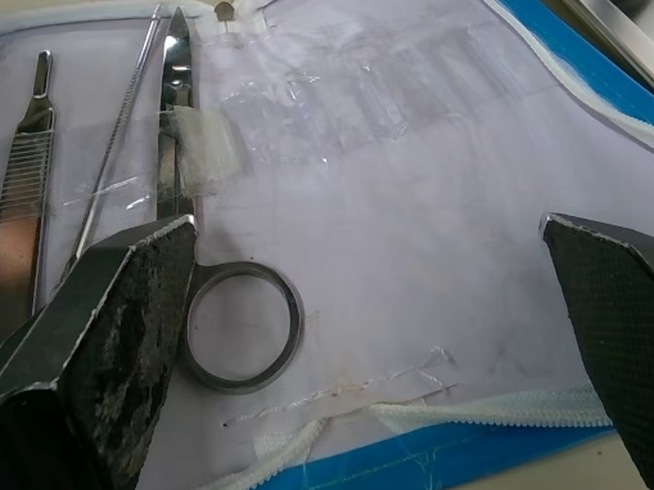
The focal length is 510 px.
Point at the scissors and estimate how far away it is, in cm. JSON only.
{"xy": [176, 76], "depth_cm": 13.9}
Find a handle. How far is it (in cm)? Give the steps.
Position in the image: (208, 277)
Edge pixels: (242, 263), (242, 394)
Size in the image = 394 − 263 = 131 px
Physical size ≈ 2.6 cm
Distance = focal length × physical size / size in the image = 510 × 2.6 / 131 = 10.1 cm
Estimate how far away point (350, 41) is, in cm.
14.7
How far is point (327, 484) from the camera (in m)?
0.077
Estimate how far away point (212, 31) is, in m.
0.156
